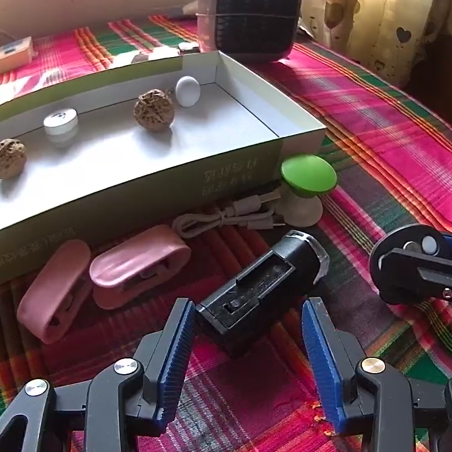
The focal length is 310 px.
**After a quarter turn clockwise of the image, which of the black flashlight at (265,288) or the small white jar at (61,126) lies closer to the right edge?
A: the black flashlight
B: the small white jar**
B

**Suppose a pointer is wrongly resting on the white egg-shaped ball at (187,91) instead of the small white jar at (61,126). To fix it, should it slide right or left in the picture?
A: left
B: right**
A

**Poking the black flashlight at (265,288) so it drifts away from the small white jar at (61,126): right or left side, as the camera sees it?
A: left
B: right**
A

